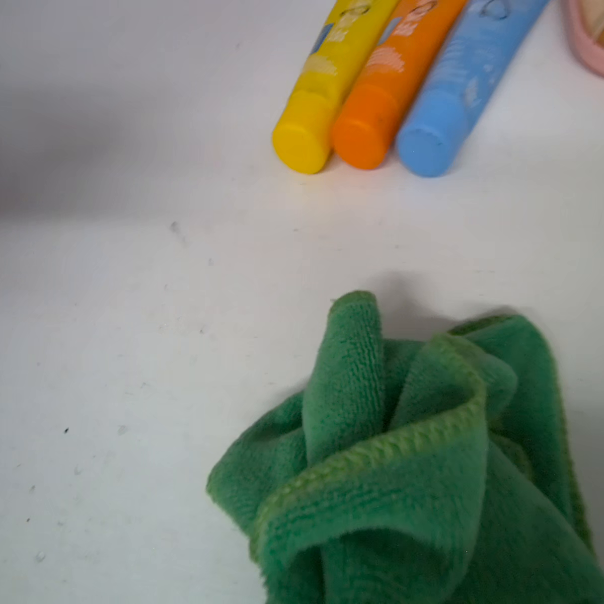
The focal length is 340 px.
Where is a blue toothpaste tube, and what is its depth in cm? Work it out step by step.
Location: (489, 32)
Opposite edges: (435, 59), (492, 93)
Size in the image = √((492 - 435)² + (93 - 59)²) = 66 px
True size ≈ 2.6 cm
Depth = focal length × true size / size in the image = 340 × 2.6 / 66 = 13.4 cm
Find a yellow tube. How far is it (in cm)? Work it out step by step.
Location: (352, 30)
Opposite edges: (304, 66), (350, 87)
Size in the image = √((350 - 304)² + (87 - 66)²) = 51 px
True size ≈ 2.2 cm
Depth = focal length × true size / size in the image = 340 × 2.2 / 51 = 14.7 cm
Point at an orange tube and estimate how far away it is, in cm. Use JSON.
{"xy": [395, 70], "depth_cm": 13.9}
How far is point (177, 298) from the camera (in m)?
0.146
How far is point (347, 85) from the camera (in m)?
0.144
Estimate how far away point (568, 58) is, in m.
0.150
